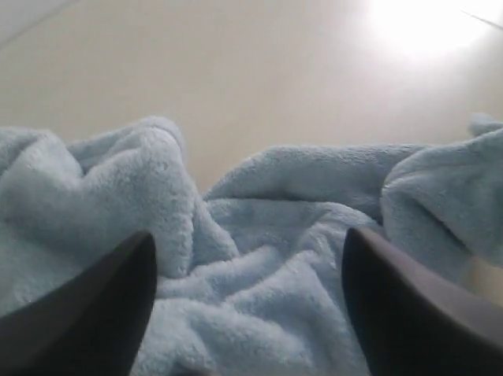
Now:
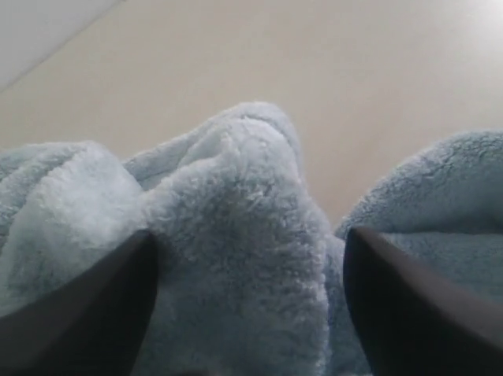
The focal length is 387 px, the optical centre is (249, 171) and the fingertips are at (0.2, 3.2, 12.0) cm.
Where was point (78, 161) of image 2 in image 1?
[43, 143]
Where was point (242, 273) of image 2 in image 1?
[149, 212]
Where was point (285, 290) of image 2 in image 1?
[173, 219]
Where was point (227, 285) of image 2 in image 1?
[140, 219]
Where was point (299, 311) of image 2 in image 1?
[179, 230]
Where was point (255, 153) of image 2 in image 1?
[160, 148]
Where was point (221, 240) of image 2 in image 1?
[139, 193]
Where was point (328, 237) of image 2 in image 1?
[195, 195]
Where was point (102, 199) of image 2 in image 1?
[64, 168]
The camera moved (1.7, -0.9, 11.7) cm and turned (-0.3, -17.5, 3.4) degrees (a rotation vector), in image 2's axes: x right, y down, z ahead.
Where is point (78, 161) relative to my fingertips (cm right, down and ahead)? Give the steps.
Match in image 1: (43, 143)
Lens distortion: small
With the camera's turn undone = (43, 143) rotated by (0.3, 17.5, -3.4) degrees = (176, 152)
Disparity in x = 176 - 78 = 98 px
Pixels from centre = 176 - 249 = -73 px
Depth = (focal length * move right - pixels from centre * move ahead) / disparity = (387 * 1.7 - (-73) * 11.7) / 98 = (657.9 - (-854.1)) / 98 = 1512 / 98 = 15.4 cm
Right of the camera = (x - centre x) * depth / focal length = (78 - 249) * 15.4 / 387 = -6.8 cm
Down from the camera = (y - centre y) * depth / focal length = (161 - 171) * 15.4 / 387 = -0.4 cm
Offset = (right, down, depth) - fingertips = (-6.8, -0.4, 15.4) - (0.2, 3.2, 12.0) = (-7.0, -3.6, 3.4) cm
Between the fingers? no
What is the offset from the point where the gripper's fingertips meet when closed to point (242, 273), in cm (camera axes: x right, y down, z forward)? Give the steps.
Match in image 1: (149, 212)
Lens distortion: small
With the camera's turn undone = (149, 212) rotated by (0.3, 17.5, -3.4) degrees = (272, 211)
Disparity in y = 211 - 273 = -62 px
Pixels from centre = 211 - 171 = 40 px
Depth = (focal length * move down - pixels from centre * move ahead) / disparity = (387 * (-0.9) - 40 * 11.7) / (-62) = (-348.3 - 468) / (-62) = -816.3 / (-62) = 13.2 cm
Right of the camera = (x - centre x) * depth / focal length = (242 - 249) * 13.2 / 387 = -0.2 cm
Down from the camera = (y - centre y) * depth / focal length = (273 - 171) * 13.2 / 387 = 3.5 cm
Offset = (right, down, depth) - fingertips = (-0.2, 3.5, 13.2) - (0.2, 3.2, 12.0) = (-0.4, 0.3, 1.2) cm
Between the fingers? maybe
